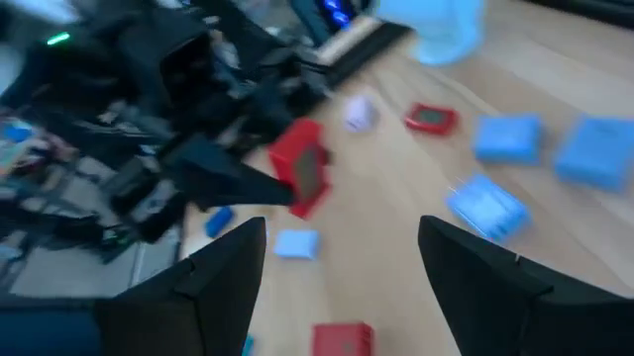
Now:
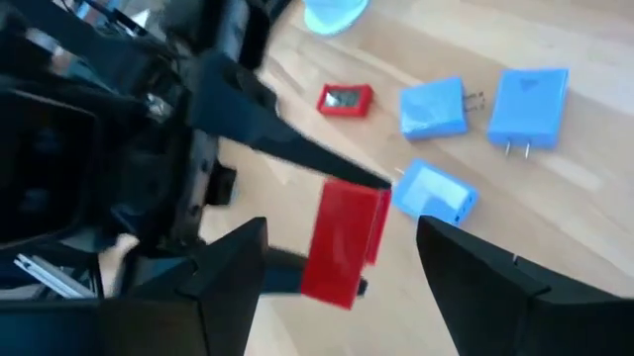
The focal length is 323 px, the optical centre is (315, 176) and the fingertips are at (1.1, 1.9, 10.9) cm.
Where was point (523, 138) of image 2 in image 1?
[585, 176]
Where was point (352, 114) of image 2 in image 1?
[432, 130]
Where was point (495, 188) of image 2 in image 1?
[548, 214]
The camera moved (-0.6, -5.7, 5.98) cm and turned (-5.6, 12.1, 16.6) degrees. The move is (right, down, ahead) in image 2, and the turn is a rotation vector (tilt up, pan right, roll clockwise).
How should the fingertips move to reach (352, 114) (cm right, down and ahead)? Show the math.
Match in image 1: (432, 130)
Lens distortion: small
Corrected for the turn = (432, 130) rotated by (5.6, -12.1, -16.6) degrees = (340, 79)
Disparity in y = 79 - 114 = -35 px
Pixels from centre = 79 - 176 = -97 px
Depth = (focal length · move down - pixels from centre · move ahead) / disparity = (323 · (-5.7) - (-97) · 5.98) / (-35) = (-1841.1 - (-580.06)) / (-35) = -1261.04 / (-35) = 36.0 cm
Right of the camera = (x - centre x) · depth / focal length = (352 - 315) · 36.0 / 323 = 4.1 cm
Down from the camera = (y - centre y) · depth / focal length = (114 - 176) · 36.0 / 323 = -6.9 cm
Offset = (right, down, depth) - fingertips = (4.1, -6.9, 36.0) - (1.1, 1.9, 10.9) = (3.0, -8.8, 25.1) cm
Would closing now pinch that exact spot? no
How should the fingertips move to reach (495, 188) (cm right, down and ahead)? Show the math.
Match in image 1: (548, 214)
Lens distortion: small
Corrected for the turn = (548, 214) rotated by (5.6, -12.1, -16.6) degrees = (455, 129)
Disparity in y = 129 - 188 = -59 px
Pixels from centre = 129 - 176 = -47 px
Depth = (focal length · move down - pixels from centre · move ahead) / disparity = (323 · (-5.7) - (-47) · 5.98) / (-59) = (-1841.1 - (-281.06)) / (-59) = -1560.04 / (-59) = 26.4 cm
Right of the camera = (x - centre x) · depth / focal length = (495 - 315) · 26.4 / 323 = 14.7 cm
Down from the camera = (y - centre y) · depth / focal length = (188 - 176) · 26.4 / 323 = 1.0 cm
Offset = (right, down, depth) - fingertips = (14.7, 1.0, 26.4) - (1.1, 1.9, 10.9) = (13.6, -0.9, 15.5) cm
Would closing now pinch that exact spot? no
